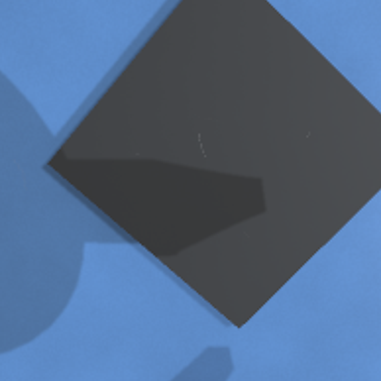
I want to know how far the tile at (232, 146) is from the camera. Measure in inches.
6.7 in
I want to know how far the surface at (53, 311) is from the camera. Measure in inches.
7.6 in
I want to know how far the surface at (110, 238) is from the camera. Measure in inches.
7.3 in
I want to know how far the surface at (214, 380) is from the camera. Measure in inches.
7.5 in
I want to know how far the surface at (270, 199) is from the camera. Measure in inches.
6.7 in
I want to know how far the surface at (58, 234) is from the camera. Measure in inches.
7.4 in
